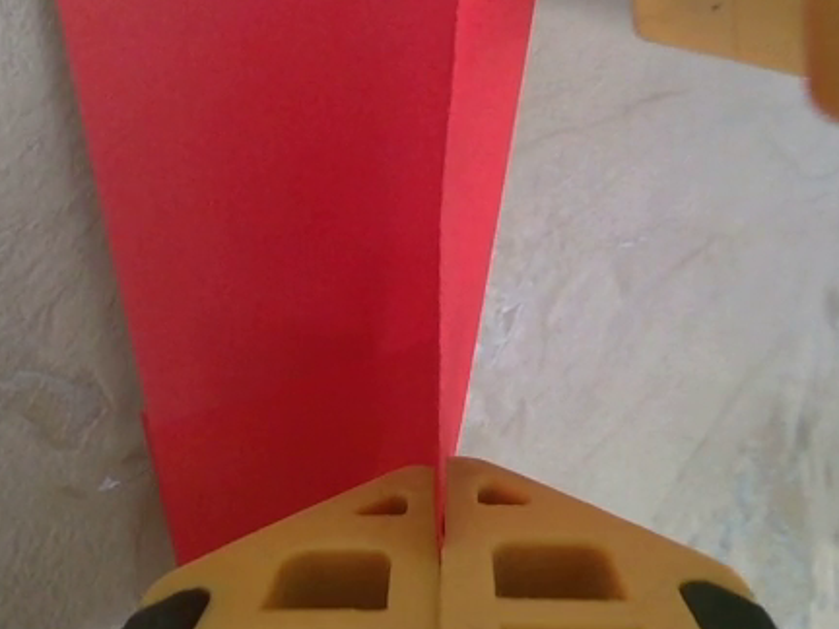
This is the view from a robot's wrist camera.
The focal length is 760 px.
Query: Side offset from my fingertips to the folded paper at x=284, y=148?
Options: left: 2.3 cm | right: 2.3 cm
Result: left: 2.3 cm
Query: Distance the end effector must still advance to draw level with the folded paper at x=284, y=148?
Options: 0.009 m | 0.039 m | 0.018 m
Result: 0.039 m
